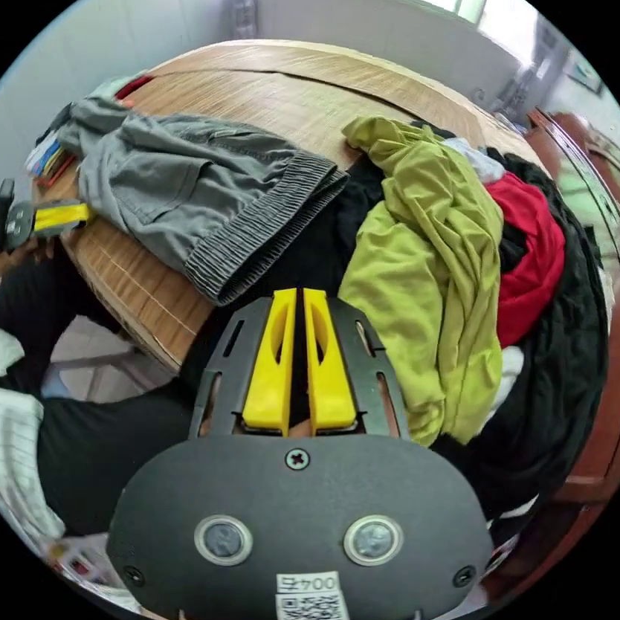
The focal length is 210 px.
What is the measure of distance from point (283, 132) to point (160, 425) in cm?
48.5

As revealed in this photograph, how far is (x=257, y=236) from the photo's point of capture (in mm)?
186

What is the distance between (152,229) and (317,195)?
19.9cm

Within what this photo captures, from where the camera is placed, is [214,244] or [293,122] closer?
[214,244]

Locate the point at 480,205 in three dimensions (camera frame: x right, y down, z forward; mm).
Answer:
(194, -114, 169)

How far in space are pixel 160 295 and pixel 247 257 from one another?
12.1 centimetres

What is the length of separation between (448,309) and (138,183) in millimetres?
442

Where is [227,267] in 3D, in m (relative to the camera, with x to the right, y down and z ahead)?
(-0.075, -0.038, 0.175)

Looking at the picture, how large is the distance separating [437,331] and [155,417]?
314 mm

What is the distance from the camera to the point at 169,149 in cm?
22.1

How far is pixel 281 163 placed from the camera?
21.5 centimetres

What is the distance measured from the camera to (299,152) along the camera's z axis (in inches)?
8.28

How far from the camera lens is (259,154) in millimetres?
228

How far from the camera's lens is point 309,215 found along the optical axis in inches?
8.53

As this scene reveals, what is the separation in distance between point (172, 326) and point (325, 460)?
215 millimetres

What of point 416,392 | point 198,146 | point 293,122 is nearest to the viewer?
point 416,392

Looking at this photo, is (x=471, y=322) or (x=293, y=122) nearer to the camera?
(x=471, y=322)

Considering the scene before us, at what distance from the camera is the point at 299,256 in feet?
0.73

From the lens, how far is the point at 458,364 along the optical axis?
18.3cm

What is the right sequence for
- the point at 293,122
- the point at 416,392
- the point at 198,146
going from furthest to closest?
the point at 293,122
the point at 198,146
the point at 416,392

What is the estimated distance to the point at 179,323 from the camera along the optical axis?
19.8cm

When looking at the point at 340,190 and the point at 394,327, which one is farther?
the point at 340,190

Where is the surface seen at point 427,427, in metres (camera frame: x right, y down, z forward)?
(0.116, 0.116, 0.168)
